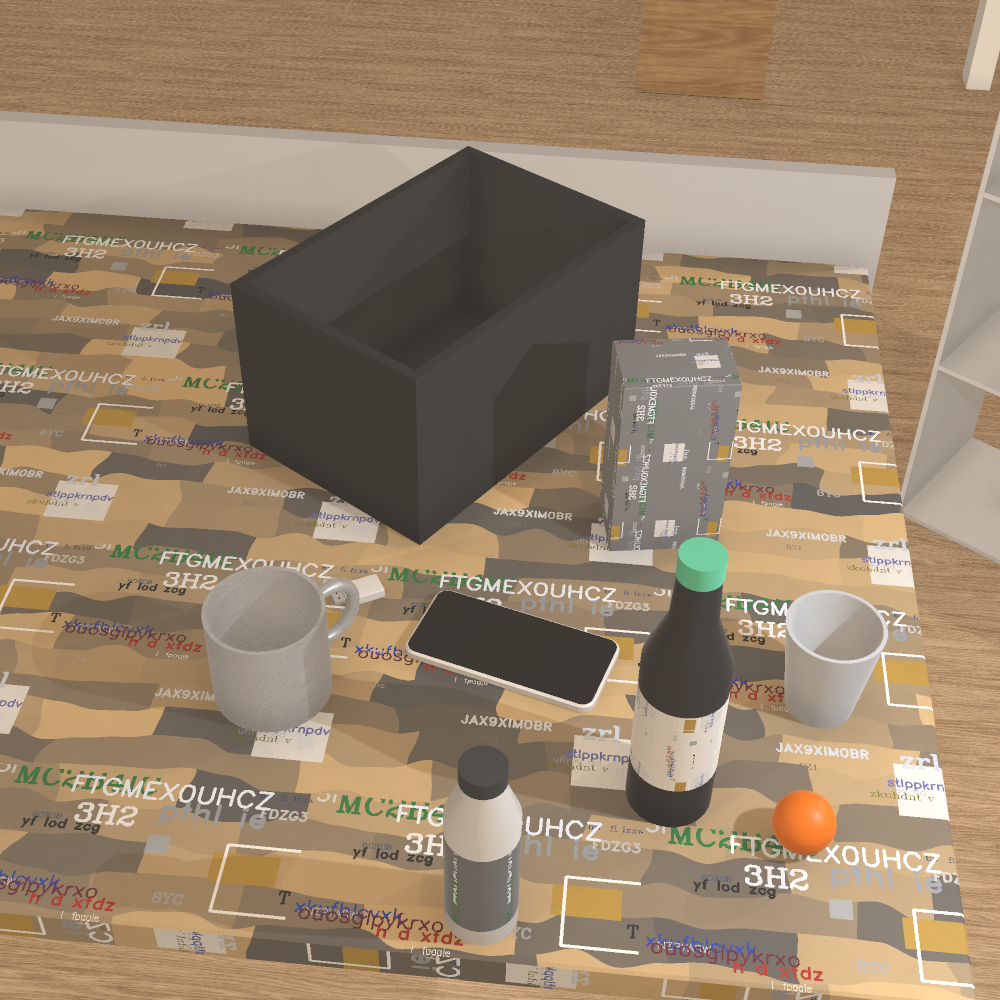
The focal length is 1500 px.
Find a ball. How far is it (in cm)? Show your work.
Pixel: (804, 822)
Endpoints: (772, 822), (836, 822)
Apparent size = 836 − 772 = 64 px
True size ≈ 4.2 cm
Distance from the camera = focal length × true size / apparent size = 1500 × 4.2 / 64 = 98.4 cm
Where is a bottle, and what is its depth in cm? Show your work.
Pixel: (482, 849)
Endpoints: (443, 845), (520, 845)
Apparent size = 520 − 443 = 77 px
True size ≈ 4.7 cm
Distance from the camera = focal length × true size / apparent size = 1500 × 4.7 / 77 = 91.6 cm
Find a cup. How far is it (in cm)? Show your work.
Pixel: (832, 636)
Endpoints: (792, 715), (852, 595)
Apparent size = √((852 − 792)² + (715 − 595)²) = 134 px
True size ≈ 9.9 cm
Distance from the camera = focal length × true size / apparent size = 1500 × 9.9 / 134 = 110.8 cm
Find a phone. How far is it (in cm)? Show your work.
Pixel: (513, 650)
Endpoints: (419, 621), (606, 679)
Apparent size = √((606 − 419)² + (679 − 621)²) = 196 px
True size ≈ 15.2 cm
Distance from the camera = focal length × true size / apparent size = 1500 × 15.2 / 196 = 116.3 cm
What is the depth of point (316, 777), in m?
1.058
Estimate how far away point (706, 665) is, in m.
0.933
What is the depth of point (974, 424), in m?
2.673
